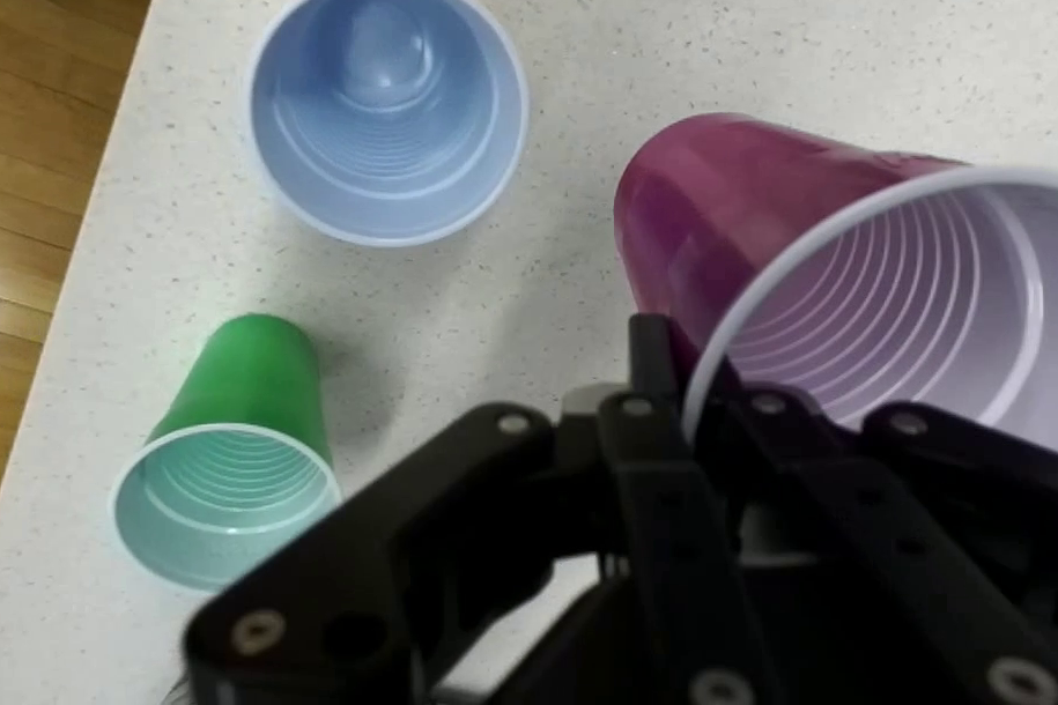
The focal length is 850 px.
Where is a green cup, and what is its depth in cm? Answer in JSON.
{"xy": [228, 483], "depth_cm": 38.6}
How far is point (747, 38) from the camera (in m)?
0.410
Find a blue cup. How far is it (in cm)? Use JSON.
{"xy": [387, 108], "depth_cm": 38.2}
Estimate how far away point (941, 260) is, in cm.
19.4
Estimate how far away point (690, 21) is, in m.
0.402
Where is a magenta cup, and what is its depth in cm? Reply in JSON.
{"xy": [947, 284], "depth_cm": 19.3}
